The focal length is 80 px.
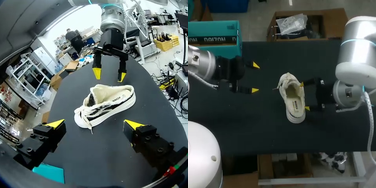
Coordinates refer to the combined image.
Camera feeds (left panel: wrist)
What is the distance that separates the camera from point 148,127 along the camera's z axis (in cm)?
6.3

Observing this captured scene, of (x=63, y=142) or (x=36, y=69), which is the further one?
(x=36, y=69)

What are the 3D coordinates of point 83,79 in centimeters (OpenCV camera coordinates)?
(-7.6, -10.8, 59.8)

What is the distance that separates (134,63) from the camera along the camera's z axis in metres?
0.41

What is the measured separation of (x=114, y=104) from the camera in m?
0.24

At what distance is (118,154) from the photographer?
0.641 feet

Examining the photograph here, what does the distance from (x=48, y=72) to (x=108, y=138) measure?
4.29m

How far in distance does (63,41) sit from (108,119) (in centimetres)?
516.5

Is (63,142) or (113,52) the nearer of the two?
(113,52)

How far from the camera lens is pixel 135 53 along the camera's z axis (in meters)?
1.59

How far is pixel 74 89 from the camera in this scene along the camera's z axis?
0.57 m

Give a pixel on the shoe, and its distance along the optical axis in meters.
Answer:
[106,105], 0.235 meters

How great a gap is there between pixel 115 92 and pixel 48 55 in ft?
15.76

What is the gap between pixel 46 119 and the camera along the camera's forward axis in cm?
133.0

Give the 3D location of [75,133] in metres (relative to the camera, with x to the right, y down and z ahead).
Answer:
(-0.081, 0.173, 0.332)

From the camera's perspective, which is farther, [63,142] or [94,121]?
[63,142]

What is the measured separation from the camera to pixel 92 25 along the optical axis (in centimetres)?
330.8

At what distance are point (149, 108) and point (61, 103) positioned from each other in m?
0.52
